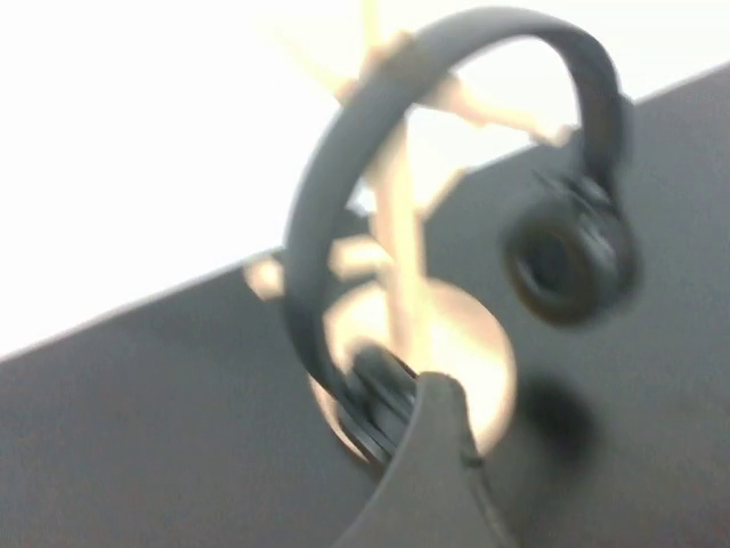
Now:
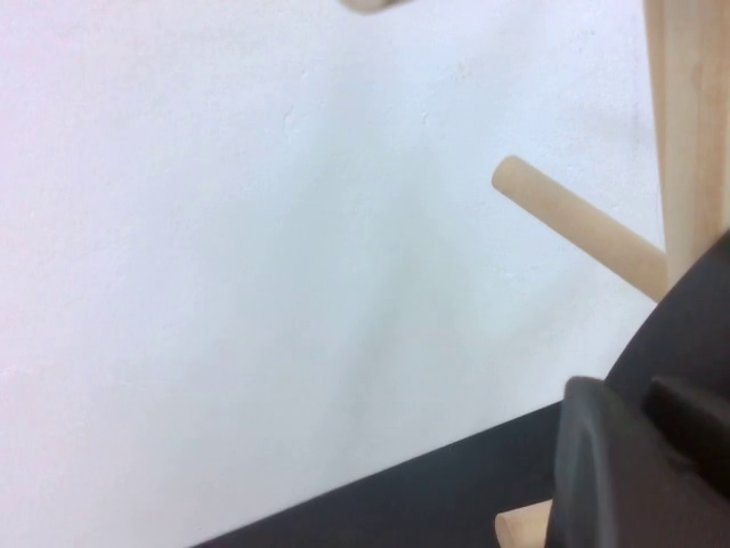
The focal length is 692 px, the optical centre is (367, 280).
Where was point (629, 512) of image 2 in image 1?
on the gripper
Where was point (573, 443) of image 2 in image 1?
on the gripper
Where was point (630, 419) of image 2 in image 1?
on the gripper
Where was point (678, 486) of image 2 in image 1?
on the gripper
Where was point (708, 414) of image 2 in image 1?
on the gripper
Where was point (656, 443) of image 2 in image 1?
on the gripper
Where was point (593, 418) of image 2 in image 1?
on the gripper
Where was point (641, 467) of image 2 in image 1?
on the gripper
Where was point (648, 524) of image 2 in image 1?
on the gripper
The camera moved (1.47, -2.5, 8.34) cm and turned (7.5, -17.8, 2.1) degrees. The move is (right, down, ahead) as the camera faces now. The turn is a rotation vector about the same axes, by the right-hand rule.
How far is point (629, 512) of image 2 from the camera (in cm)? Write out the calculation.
Match in image 1: it moves with the camera, so can't triangulate
Depth by eye ≈ 7.2 cm
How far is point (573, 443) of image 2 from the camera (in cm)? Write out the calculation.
Match in image 1: it moves with the camera, so can't triangulate
Depth by eye ≈ 10.7 cm
